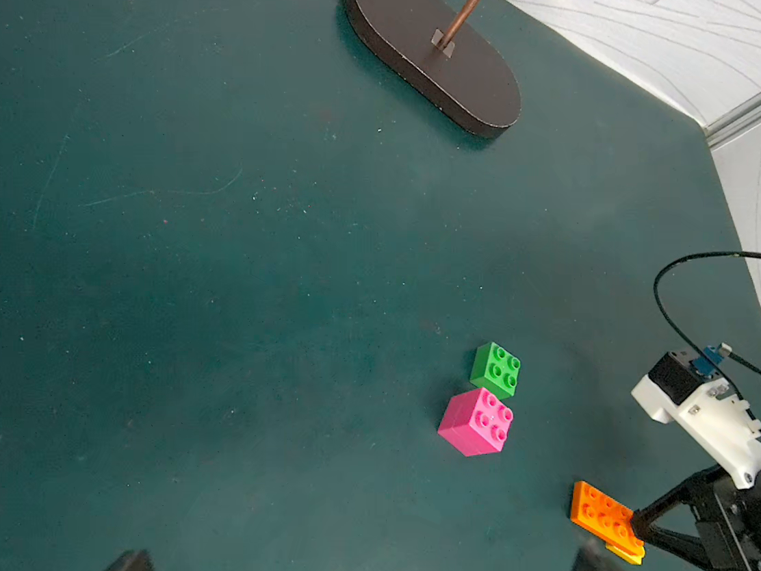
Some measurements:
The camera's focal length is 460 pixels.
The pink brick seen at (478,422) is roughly 4.5 cm across.
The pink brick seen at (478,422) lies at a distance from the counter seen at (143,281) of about 23.2 cm.
